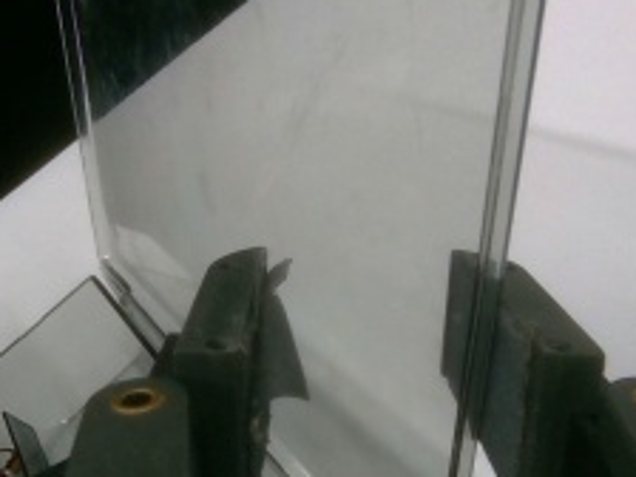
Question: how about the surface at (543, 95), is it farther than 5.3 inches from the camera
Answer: yes

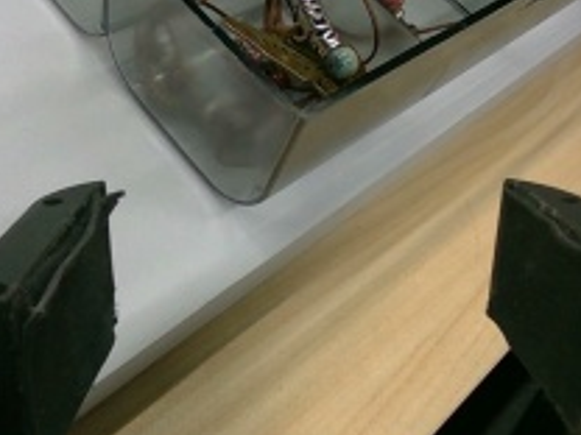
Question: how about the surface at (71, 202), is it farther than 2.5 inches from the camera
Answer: yes

